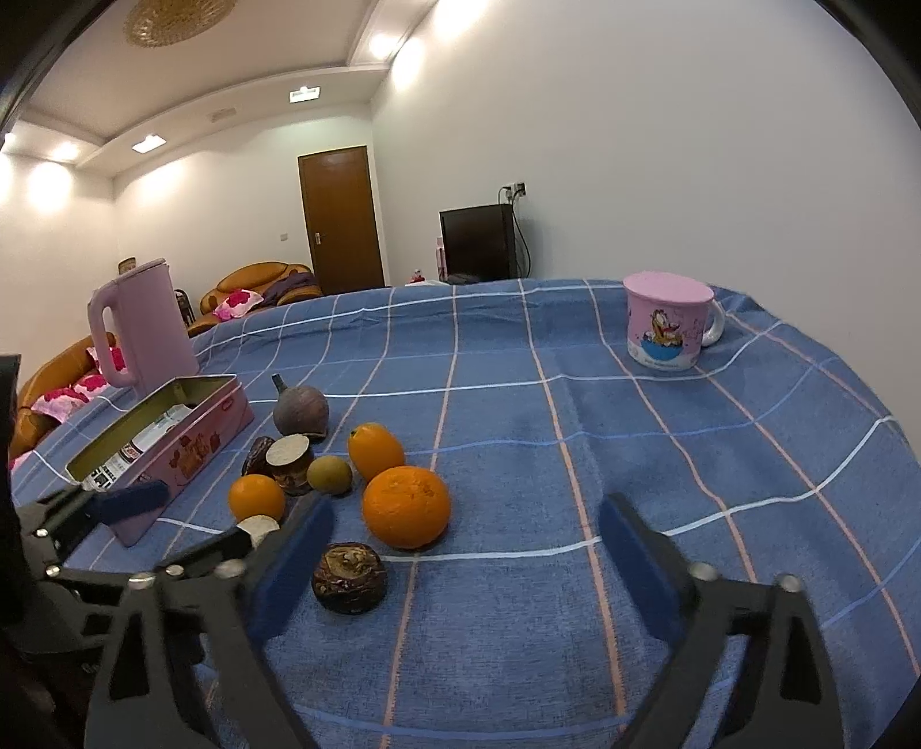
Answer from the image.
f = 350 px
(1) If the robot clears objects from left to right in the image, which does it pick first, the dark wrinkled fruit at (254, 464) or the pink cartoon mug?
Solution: the dark wrinkled fruit
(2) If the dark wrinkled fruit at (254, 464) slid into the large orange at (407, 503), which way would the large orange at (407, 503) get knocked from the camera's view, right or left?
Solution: right
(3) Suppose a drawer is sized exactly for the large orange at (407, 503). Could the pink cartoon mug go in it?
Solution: no
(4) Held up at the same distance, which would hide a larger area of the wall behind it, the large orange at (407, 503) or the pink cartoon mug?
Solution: the pink cartoon mug
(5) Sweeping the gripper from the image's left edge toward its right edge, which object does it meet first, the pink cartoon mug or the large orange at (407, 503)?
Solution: the large orange
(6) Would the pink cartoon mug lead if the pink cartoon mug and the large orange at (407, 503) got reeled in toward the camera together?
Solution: no
